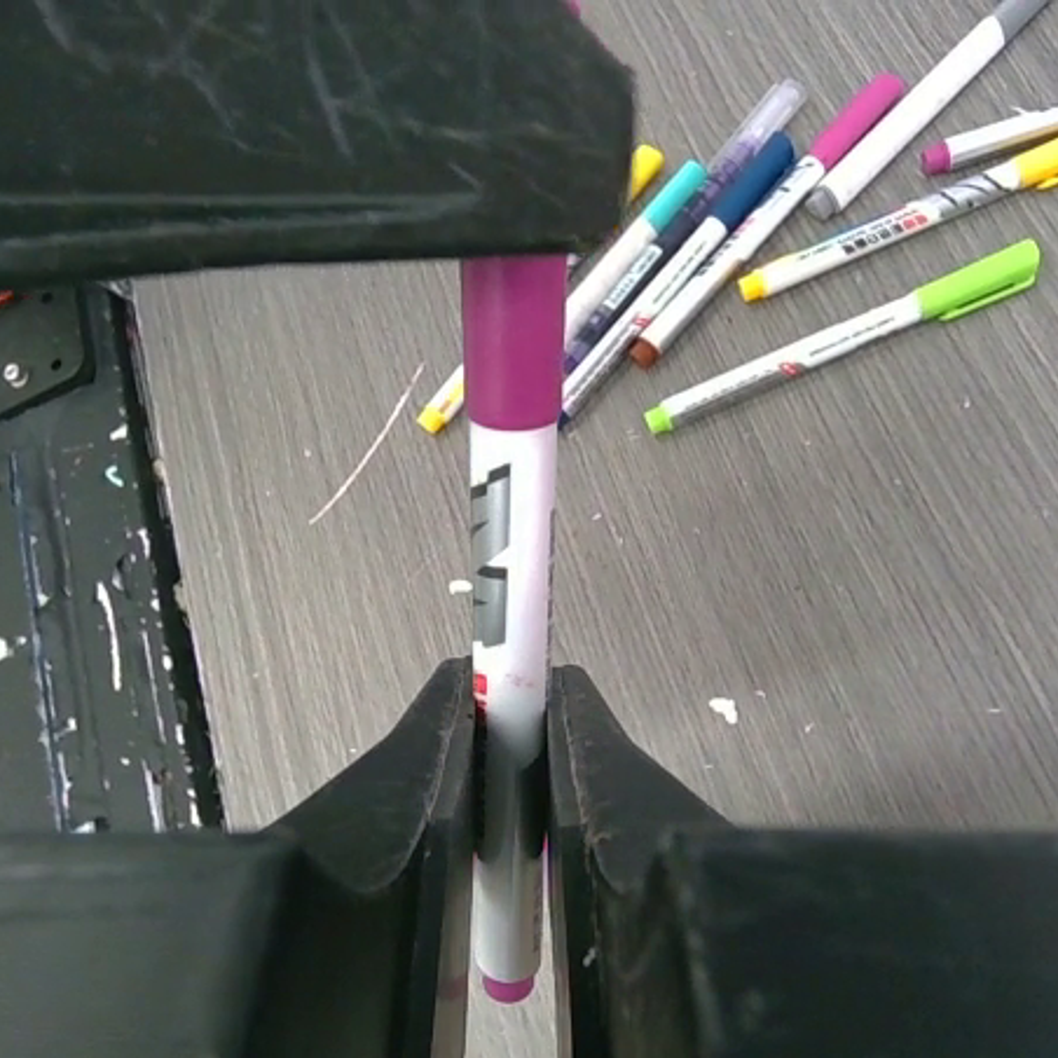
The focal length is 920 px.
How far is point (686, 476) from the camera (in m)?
0.33
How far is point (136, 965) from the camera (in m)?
0.03
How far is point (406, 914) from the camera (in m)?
0.06
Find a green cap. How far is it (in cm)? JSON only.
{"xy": [993, 279], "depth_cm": 30.7}
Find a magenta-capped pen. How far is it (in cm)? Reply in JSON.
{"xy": [878, 94], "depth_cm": 33.7}
